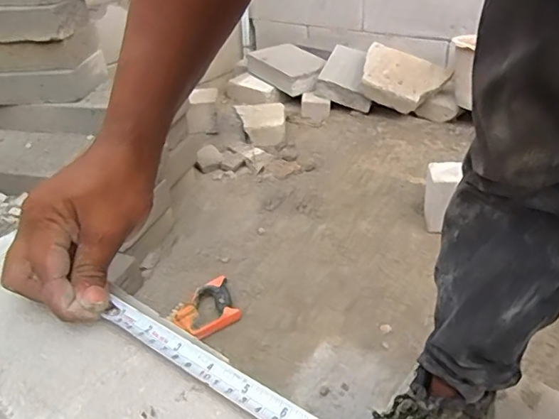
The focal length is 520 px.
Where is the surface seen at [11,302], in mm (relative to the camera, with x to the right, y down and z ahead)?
(-179, 62, 345)

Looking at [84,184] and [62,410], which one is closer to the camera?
[62,410]

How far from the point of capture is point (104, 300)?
0.317m

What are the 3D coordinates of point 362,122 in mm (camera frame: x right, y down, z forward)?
(304, -320, 1902)

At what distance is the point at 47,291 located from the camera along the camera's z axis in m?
0.311

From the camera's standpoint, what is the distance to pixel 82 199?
0.312 m

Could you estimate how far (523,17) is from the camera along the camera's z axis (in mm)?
364

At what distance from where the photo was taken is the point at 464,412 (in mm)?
590

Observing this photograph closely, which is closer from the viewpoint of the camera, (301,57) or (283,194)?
(283,194)

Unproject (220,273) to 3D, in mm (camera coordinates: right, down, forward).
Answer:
(-136, 147, 1186)

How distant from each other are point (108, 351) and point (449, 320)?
36.1 cm

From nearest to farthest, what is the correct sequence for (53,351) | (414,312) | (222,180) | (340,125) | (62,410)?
(62,410) → (53,351) → (414,312) → (222,180) → (340,125)

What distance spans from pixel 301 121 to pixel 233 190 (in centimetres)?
57.7

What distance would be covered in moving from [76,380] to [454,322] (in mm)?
377

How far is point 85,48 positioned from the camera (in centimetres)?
140.3

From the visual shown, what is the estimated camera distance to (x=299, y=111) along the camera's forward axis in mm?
1995

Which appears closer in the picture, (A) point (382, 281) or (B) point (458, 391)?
(B) point (458, 391)

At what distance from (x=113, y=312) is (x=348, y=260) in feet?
2.966

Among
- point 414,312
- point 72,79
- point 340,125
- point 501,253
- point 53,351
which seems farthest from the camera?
point 340,125

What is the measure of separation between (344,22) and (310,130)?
0.662 meters

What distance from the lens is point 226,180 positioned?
1.584 metres

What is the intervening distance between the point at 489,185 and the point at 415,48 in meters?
1.756

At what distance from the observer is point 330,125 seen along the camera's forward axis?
1896 mm
